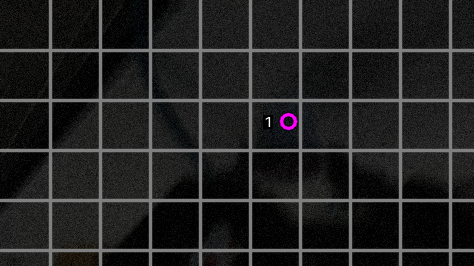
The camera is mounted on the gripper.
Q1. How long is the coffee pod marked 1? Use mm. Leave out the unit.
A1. 61

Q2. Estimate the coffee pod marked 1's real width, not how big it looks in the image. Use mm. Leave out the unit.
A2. 37

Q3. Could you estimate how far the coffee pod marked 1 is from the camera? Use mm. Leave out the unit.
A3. 164

